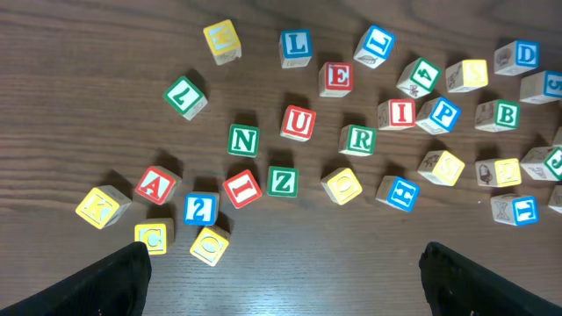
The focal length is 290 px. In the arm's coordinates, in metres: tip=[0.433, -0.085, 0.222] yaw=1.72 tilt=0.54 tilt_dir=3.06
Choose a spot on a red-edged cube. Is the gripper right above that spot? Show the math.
Red-edged cube: at (241, 185)
Spot straight below the gripper: (254, 201)
Error right in the image ≈ -0.014 m
Error up in the image ≈ 0.018 m
Image right, in the arm's axes = (cos(yaw), sin(yaw)) = (cos(1.72), sin(1.72)) = (-0.149, 0.989)
Image up, in the arm's axes = (-sin(yaw), cos(yaw)) = (-0.989, -0.149)
Move = error right × image right + error up × image up = -0.014 × (-0.149, 0.989) + 0.018 × (-0.989, -0.149) = (-0.016, -0.017) m
Target = tip + move = (0.433, -0.085) + (-0.016, -0.017) = (0.417, -0.102) m
Distance to move = √((-0.016)² + (-0.017)²) = 0.023 m
Lined up (within 0.02 m)? 0.023 ≥ 0.02, so no
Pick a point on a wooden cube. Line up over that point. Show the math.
Wooden cube: at (340, 183)
Spot straight below the gripper: (254, 201)
Error right in the image ≈ 0.088 m
Error up in the image ≈ 0.021 m
Image right, in the arm's axes = (cos(yaw), sin(yaw)) = (cos(1.72), sin(1.72)) = (-0.149, 0.989)
Image up, in the arm's axes = (-sin(yaw), cos(yaw)) = (-0.989, -0.149)
Move = error right × image right + error up × image up = 0.088 × (-0.149, 0.989) + 0.021 × (-0.989, -0.149) = (-0.034, 0.084) m
Target = tip + move = (0.433, -0.085) + (-0.034, 0.084) = (0.399, -0.001) m
Distance to move = √((-0.034)² + 0.084²) = 0.091 m
Lined up to begin with (within 0.02 m)? 0.091 ≥ 0.02, so no
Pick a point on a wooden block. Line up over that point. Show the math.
Wooden block: at (373, 49)
Spot straight below the gripper: (254, 201)
Error right in the image ≈ 0.125 m
Error up in the image ≈ 0.166 m
Image right, in the arm's axes = (cos(yaw), sin(yaw)) = (cos(1.72), sin(1.72)) = (-0.149, 0.989)
Image up, in the arm's axes = (-sin(yaw), cos(yaw)) = (-0.989, -0.149)
Move = error right × image right + error up × image up = 0.125 × (-0.149, 0.989) + 0.166 × (-0.989, -0.149) = (-0.183, 0.099) m
Target = tip + move = (0.433, -0.085) + (-0.183, 0.099) = (0.250, 0.014) m
Distance to move = √((-0.183)² + 0.099²) = 0.208 m
Lined up to begin with (within 0.02 m)? 0.208 ≥ 0.02, so no
